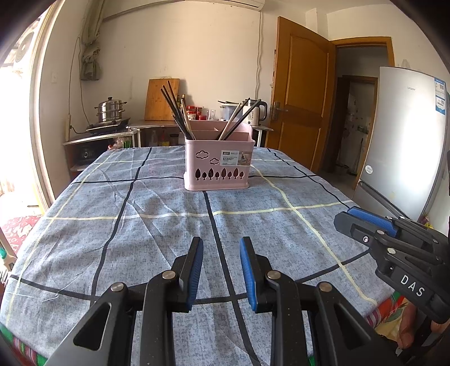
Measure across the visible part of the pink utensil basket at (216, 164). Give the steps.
True size ≈ 14.0 cm
Opposite edges: (185, 154), (251, 158)
Size in the image = sqrt((251 - 185)^2 + (158 - 154)^2) = 66 px
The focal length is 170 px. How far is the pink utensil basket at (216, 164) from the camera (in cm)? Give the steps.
Depth = focal length * true size / size in the image = 170 * 14.0 / 66 = 36.1 cm
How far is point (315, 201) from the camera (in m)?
0.365
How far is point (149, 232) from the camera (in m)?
0.239
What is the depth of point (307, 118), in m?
1.496
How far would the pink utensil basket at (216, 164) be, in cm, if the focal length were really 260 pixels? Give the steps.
Depth = focal length * true size / size in the image = 260 * 14.0 / 66 = 55.2 cm
